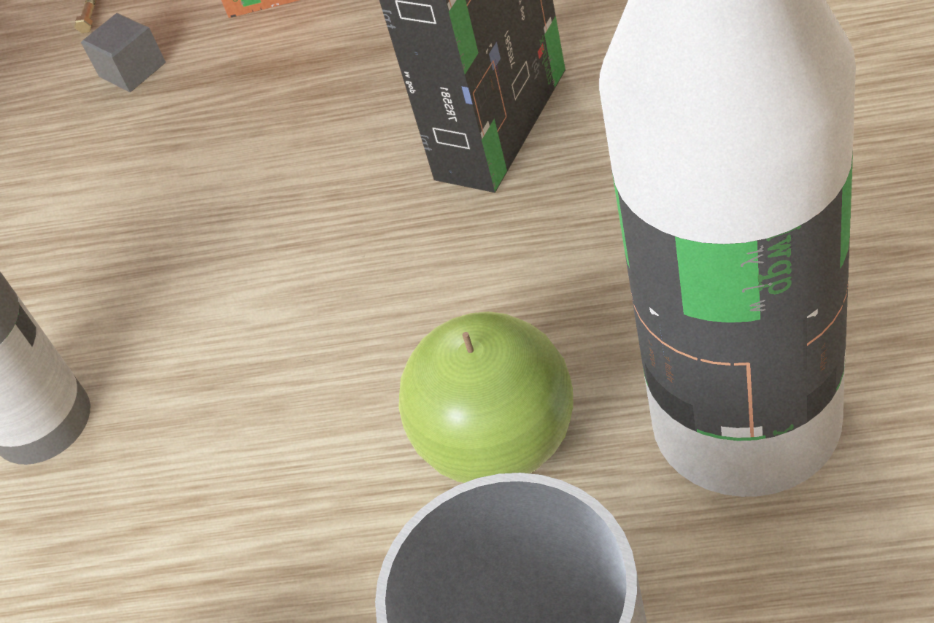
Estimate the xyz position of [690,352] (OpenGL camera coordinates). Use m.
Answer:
(0.077, -0.014, -0.461)

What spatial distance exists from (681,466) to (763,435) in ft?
0.159

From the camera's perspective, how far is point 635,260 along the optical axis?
17.69 inches

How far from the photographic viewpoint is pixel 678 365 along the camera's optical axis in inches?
18.58

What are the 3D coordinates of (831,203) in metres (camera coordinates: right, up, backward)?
(0.112, 0.033, -0.413)

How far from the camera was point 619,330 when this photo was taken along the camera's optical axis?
0.587 meters

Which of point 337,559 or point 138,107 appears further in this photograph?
point 138,107

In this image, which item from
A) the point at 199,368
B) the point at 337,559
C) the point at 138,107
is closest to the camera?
the point at 337,559

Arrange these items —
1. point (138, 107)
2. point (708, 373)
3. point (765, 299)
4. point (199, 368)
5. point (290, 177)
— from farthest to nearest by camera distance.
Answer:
point (138, 107) > point (290, 177) > point (199, 368) > point (708, 373) > point (765, 299)

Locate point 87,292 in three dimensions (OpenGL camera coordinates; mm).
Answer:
(-188, 9, -666)

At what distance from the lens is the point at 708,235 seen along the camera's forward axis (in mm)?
410

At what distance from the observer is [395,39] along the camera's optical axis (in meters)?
0.596

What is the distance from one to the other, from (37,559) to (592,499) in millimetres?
280

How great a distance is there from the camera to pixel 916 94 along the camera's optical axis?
64.1 centimetres

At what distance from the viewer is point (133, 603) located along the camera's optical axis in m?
0.548

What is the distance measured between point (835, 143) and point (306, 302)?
0.304m

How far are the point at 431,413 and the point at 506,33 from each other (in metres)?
0.204

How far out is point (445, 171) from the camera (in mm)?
656

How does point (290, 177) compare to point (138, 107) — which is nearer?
point (290, 177)

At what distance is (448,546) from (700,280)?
11.7 cm

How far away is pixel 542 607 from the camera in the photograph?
48.0 cm

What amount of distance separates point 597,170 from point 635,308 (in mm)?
183

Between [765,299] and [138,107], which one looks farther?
[138,107]
